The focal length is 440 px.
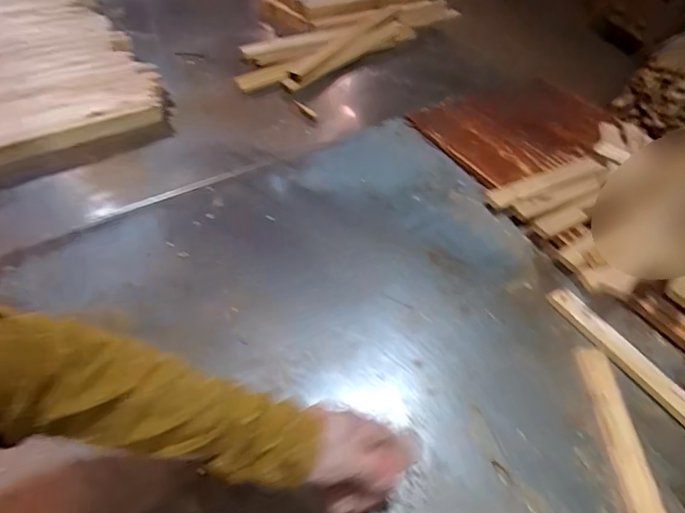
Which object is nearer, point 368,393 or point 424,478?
point 424,478

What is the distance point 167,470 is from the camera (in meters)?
0.522

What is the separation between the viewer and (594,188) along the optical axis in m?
0.859

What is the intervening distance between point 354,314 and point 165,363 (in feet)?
1.174

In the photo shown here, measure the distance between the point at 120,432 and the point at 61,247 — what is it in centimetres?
48.8

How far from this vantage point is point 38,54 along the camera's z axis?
103.4 cm

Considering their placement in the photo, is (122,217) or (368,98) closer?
(122,217)

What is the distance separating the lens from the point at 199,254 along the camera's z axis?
733 mm

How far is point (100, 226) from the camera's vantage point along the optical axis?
747 millimetres

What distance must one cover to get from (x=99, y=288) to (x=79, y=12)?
91.5 centimetres

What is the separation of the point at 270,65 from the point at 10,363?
3.161 ft

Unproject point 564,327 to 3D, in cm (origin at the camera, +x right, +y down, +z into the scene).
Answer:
(35.4, 11.3, 69.6)

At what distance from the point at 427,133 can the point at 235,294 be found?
556 mm

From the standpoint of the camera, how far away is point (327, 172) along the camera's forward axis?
0.837 meters

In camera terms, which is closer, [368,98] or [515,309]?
[515,309]

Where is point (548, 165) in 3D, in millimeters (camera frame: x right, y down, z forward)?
(431, -191, 913)

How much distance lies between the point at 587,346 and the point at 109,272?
2.490ft

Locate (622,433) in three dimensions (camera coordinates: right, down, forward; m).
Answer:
(0.384, 0.243, 0.598)

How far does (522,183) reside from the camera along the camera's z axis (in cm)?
86.9

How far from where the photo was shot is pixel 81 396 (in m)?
0.328

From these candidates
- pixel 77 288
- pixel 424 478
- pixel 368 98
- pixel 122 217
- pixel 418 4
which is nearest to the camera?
pixel 424 478

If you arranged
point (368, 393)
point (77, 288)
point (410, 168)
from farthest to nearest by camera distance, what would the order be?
point (410, 168)
point (77, 288)
point (368, 393)

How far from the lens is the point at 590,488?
1.827 ft
